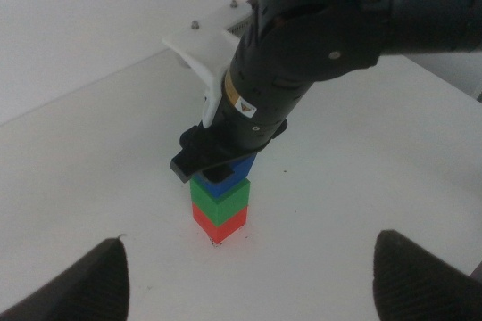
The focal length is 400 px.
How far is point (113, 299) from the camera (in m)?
0.10
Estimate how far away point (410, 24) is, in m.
0.19
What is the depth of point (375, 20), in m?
0.20
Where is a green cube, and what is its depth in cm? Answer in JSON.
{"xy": [222, 208], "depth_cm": 44.9}
